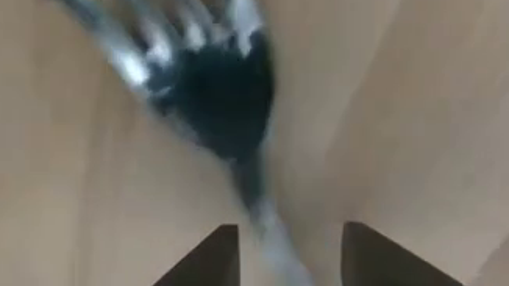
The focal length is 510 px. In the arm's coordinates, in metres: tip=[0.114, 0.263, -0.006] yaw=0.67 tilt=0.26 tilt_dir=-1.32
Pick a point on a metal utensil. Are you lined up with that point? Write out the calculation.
Metal utensil: at (192, 61)
Spot straight below the gripper: (295, 219)
Gap right in the picture: about -0.020 m
Gap up in the picture: about 0.040 m
Picture right, in the arm's axes = (cos(yaw), sin(yaw)) = (cos(0.67), sin(0.67)) = (0.784, 0.621)
Picture up, in the arm's axes = (-sin(yaw), cos(yaw)) = (-0.621, 0.784)
Move = gap right * picture right + gap up * picture up = -0.020 * (0.784, 0.621) + 0.040 * (-0.621, 0.784) = (-0.041, 0.019) m
Goal = tip + move = (0.114, 0.263) + (-0.041, 0.019) = (0.073, 0.282) m
Length of the move = sqrt((-0.041)^2 + 0.019^2) = 0.045 m
Lined up (within 0.02 m)? 0.045 >= 0.02, so no
